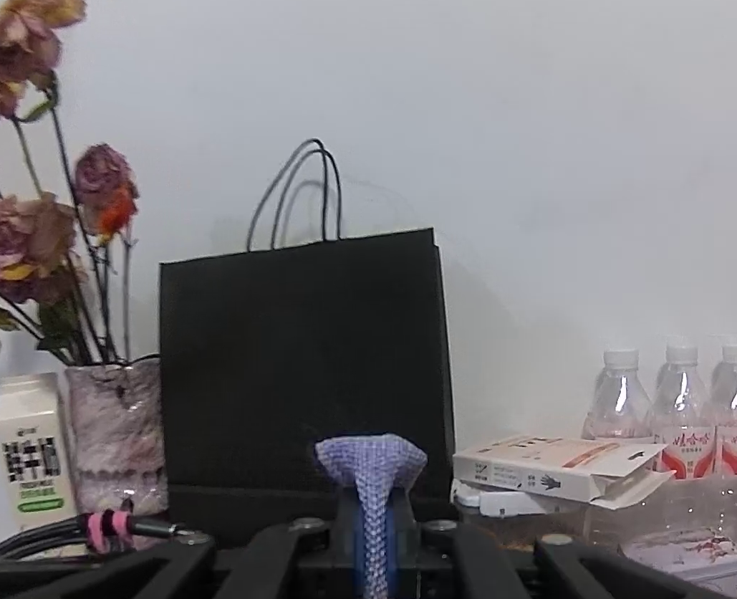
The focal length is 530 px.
Operator: Taking depth into account, what's the distance between the surface at (185,192) and the surface at (382,209)? Use meters. Answer in JSON.
Robot: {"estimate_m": 0.225}
Operator: How much distance lies between the surface at (459,318) and the surface at (62,481), point to point? Use meters. Answer in JSON.
Robot: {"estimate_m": 0.419}
Operator: Could you estimate how far the surface at (519,430) is from the camera? Use meters. Answer in JSON.
Robot: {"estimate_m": 0.480}
Operator: How distant is the surface at (339,324) from the surface at (519,430)? Use meters. Answer in JSON.
Robot: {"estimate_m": 0.209}
